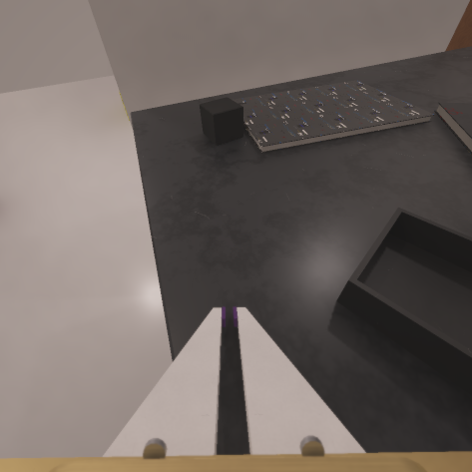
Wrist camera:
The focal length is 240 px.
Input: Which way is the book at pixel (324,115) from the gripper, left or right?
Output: It's right for the book at pixel (324,115).
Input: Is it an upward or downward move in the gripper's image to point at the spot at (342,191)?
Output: Shift up, then it points at the spot at (342,191).
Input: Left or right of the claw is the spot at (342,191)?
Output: Right for the spot at (342,191).
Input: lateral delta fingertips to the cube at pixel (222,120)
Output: 0.3 in to the left or so.
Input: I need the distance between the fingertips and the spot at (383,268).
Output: 4.3 in.
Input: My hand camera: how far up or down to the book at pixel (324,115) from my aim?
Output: 7.7 in up in the tool frame.
